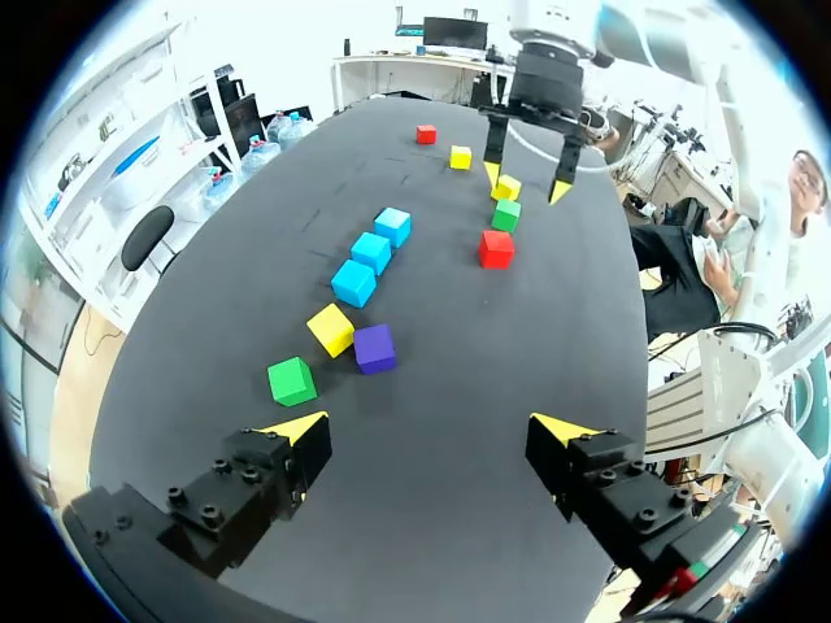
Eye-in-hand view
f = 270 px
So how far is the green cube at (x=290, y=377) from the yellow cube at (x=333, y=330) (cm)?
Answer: I'd say 5.4 cm.
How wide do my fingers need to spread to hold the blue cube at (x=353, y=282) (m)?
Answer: My estimate is 0.039 m.
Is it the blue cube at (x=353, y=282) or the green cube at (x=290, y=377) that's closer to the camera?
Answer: It looks like the green cube is nearer.
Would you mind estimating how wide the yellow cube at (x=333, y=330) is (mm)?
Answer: About 39 mm.
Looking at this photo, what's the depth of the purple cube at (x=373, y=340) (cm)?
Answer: Approximately 21.7 cm.
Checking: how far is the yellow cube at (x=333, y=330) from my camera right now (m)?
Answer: 0.218 m from the camera.
